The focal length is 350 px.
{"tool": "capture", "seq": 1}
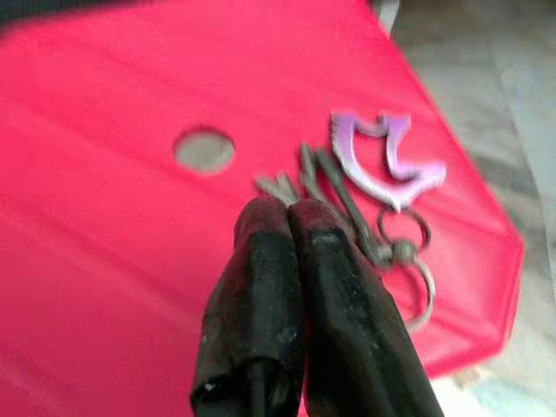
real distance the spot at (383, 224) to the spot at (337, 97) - 7.6 centimeters
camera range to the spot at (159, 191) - 16.2 centimeters
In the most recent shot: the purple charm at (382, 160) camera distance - 17.5 centimeters
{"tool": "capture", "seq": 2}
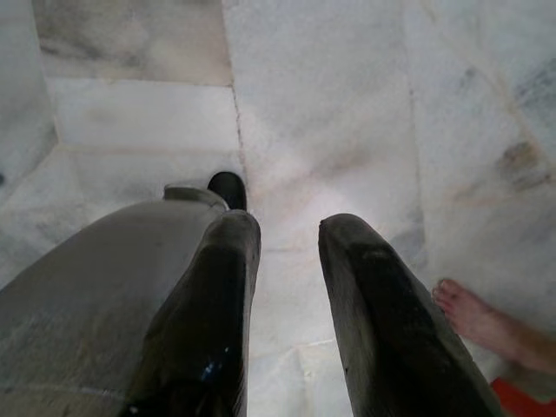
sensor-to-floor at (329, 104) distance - 64.3 centimeters
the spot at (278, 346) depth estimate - 68.0 centimeters
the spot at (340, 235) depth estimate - 8.1 centimeters
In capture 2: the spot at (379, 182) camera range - 66.6 centimeters
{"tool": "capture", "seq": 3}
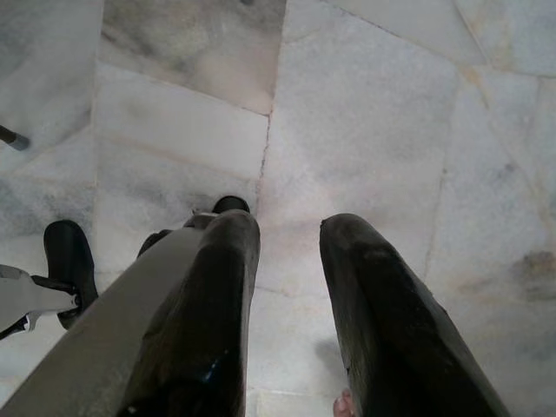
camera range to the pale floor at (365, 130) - 63.1 centimeters
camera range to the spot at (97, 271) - 63.7 centimeters
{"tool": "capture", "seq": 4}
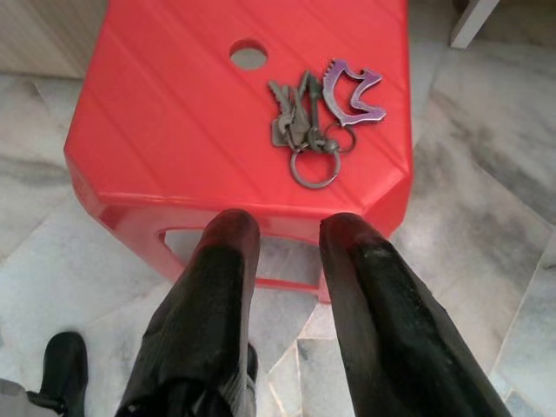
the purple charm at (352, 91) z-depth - 28.0 centimeters
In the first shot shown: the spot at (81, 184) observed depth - 16.1 centimeters
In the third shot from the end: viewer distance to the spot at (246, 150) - 63.7 centimeters
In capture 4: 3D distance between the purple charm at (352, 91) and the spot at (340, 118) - 3.1 centimeters
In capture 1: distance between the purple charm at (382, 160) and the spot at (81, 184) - 14.4 centimeters
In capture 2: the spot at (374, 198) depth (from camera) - 66.8 centimeters
